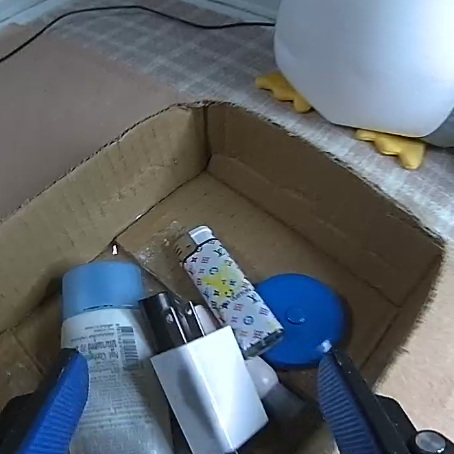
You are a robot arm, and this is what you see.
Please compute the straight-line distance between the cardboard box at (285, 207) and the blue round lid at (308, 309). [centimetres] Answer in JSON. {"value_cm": 7.0}
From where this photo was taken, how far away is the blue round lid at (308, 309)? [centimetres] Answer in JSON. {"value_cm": 20.4}
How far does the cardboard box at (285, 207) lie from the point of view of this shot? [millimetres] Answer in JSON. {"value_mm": 249}
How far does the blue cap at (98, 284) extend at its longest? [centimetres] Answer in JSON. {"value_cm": 4.2}
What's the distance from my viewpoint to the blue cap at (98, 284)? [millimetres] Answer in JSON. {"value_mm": 206}
